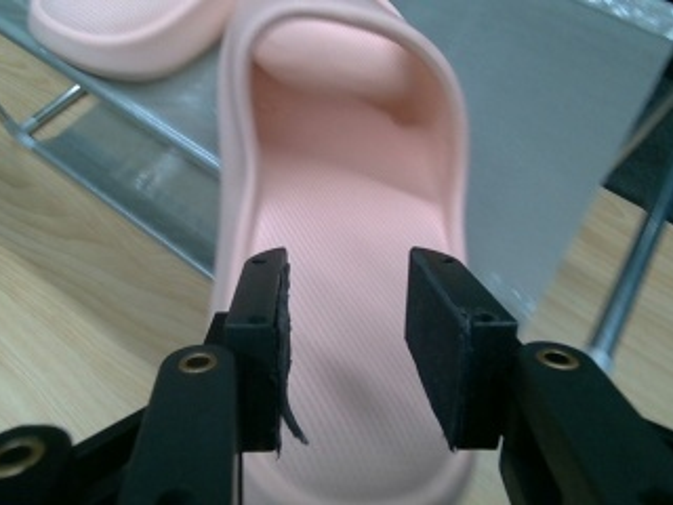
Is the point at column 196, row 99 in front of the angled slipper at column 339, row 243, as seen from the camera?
no
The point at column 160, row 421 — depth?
about 56 mm
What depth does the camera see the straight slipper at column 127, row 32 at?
about 213 mm
